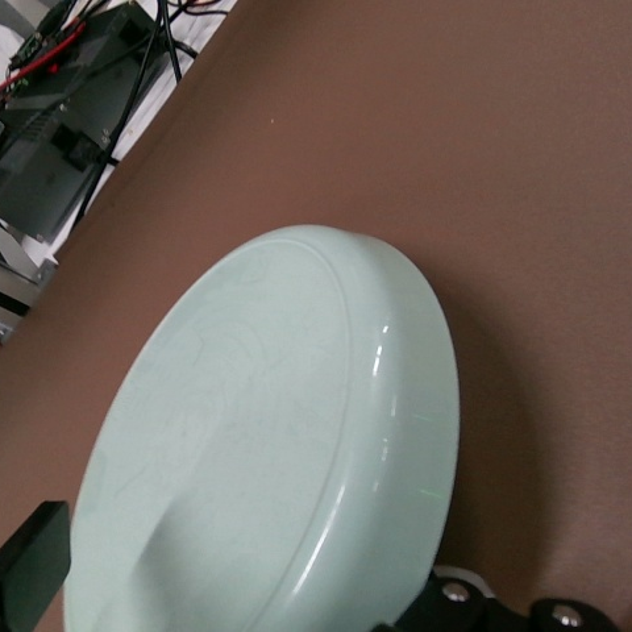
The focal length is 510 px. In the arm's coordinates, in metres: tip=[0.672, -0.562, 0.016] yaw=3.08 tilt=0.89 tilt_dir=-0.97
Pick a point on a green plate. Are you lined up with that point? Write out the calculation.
Green plate: pixel (275, 420)
Going straight down, the gripper lands at: (221, 514)
Error right in the image ≈ 0.044 m
Error up in the image ≈ 0.011 m
Image right, in the arm's axes = (cos(yaw), sin(yaw)) = (cos(3.08), sin(3.08)) = (-0.998, 0.062)
Image up, in the arm's axes = (-sin(yaw), cos(yaw)) = (-0.062, -0.998)
Move = error right × image right + error up × image up = 0.044 × (-0.998, 0.062) + 0.011 × (-0.062, -0.998) = (-0.045, -0.008) m
New position = tip + move = (0.672, -0.562) + (-0.045, -0.008) = (0.627, -0.570) m
Length of the move = √((-0.045)² + (-0.008)²) = 0.046 m
Lined up (within 0.02 m)? 0.046 ≥ 0.02, so no
